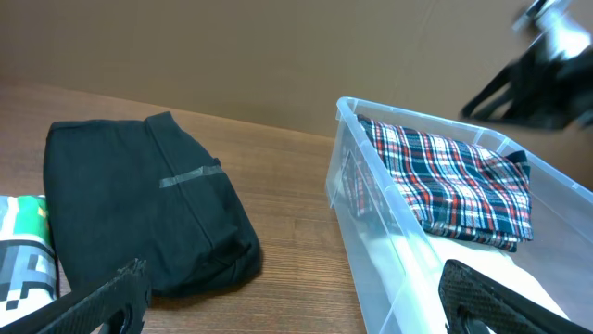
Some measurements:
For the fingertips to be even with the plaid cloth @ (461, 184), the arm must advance 0.259 metres.
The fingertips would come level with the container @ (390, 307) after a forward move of 0.088 metres.
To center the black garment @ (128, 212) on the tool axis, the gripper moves 0.156 metres left and 0.088 metres down.
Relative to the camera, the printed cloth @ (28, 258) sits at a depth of 0.229 metres.
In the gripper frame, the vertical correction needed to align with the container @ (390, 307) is 0.124 metres down.
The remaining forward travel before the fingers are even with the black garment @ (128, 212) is 0.160 metres.
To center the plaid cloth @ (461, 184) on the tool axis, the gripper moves 0.207 metres right and 0.112 metres down.
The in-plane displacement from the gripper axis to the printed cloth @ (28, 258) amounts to 0.206 metres left and 0.091 metres down.
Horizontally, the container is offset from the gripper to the right.
